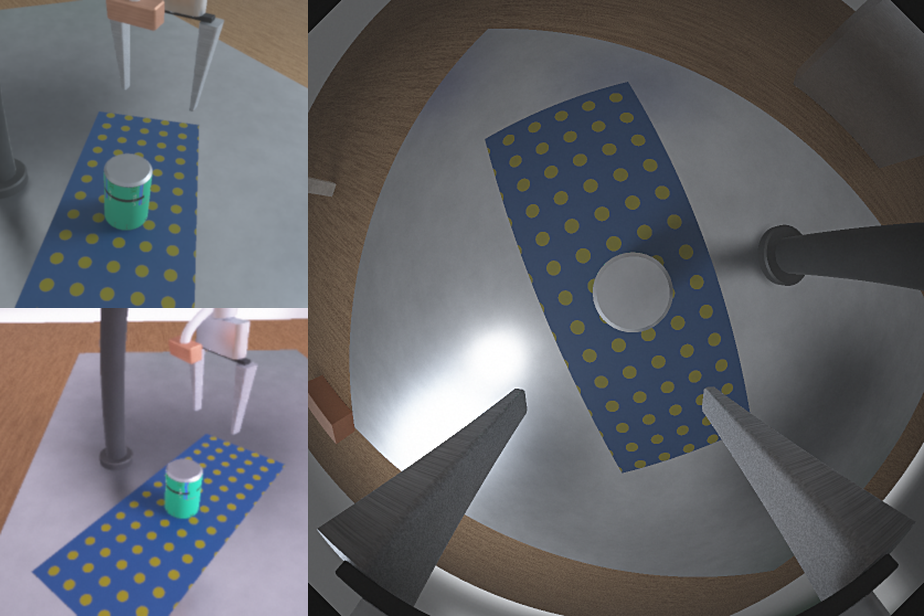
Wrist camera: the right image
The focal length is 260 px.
<question>I want the one farther from the camera, the can at pixel (633,292) or the spot at (579,462).</question>
<answer>spot at (579,462)</answer>
<question>I want the one farther from the camera, the spot at (631,284) or the spot at (835,355).</question>
<answer>spot at (835,355)</answer>
<question>I want the one farther from the camera, the spot at (511,162) or the spot at (350,286).</question>
<answer>spot at (350,286)</answer>
<question>I want the one farther from the camera, the spot at (679,505) or the spot at (512,257).</question>
<answer>spot at (679,505)</answer>
<question>Kindly provide the distance between the spot at (631,284) and the can at pixel (633,292). (Unit: cm) Leave out the unit.</question>
<answer>0.7</answer>
